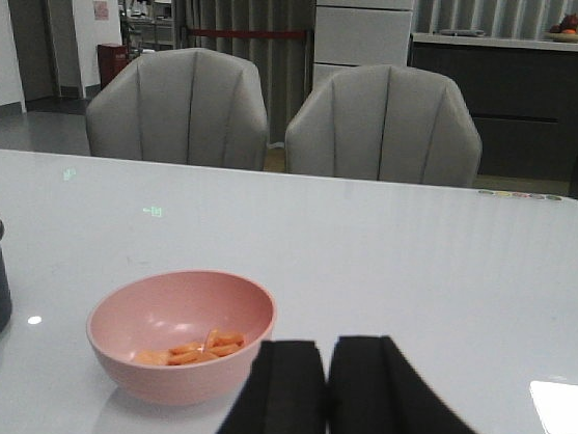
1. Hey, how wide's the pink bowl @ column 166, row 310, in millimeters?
122 millimeters
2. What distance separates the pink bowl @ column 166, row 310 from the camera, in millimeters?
427 millimeters
